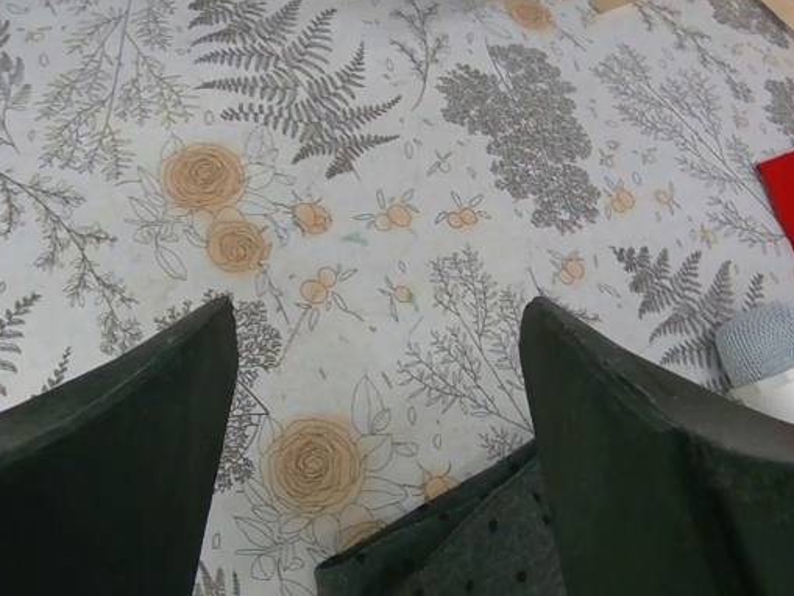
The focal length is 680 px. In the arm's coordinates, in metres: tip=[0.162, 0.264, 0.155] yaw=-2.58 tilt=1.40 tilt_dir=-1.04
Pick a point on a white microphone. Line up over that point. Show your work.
White microphone: pixel (790, 381)
Spot straight below the gripper: (315, 454)
Error right in the picture ≈ 0.201 m
Error up in the picture ≈ 0.030 m
Picture right, in the arm's axes = (cos(yaw), sin(yaw)) = (cos(-2.58), sin(-2.58)) = (-0.846, -0.533)
Picture up, in the arm's axes = (-sin(yaw), cos(yaw)) = (0.533, -0.846)
Move = error right × picture right + error up × picture up = 0.201 × (-0.846, -0.533) + 0.030 × (0.533, -0.846) = (-0.154, -0.133) m
Goal = tip + move = (0.162, 0.264) + (-0.154, -0.133) = (0.008, 0.131) m
Length of the move = √((-0.154)² + (-0.133)²) = 0.203 m
Lined up already (within 0.02 m)? 0.203 ≥ 0.02, so no
